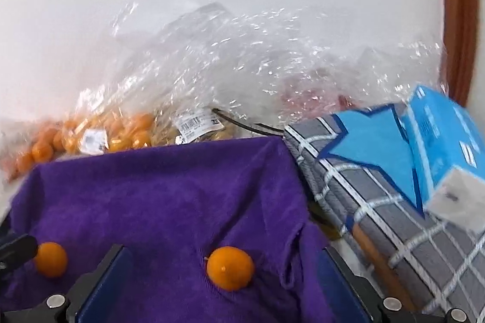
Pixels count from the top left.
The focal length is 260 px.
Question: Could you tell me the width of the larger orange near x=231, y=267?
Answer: Around 0.033 m

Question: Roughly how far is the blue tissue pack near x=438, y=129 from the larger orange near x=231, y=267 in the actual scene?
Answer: Around 0.216 m

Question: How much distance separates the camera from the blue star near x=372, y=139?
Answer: Around 0.236 m

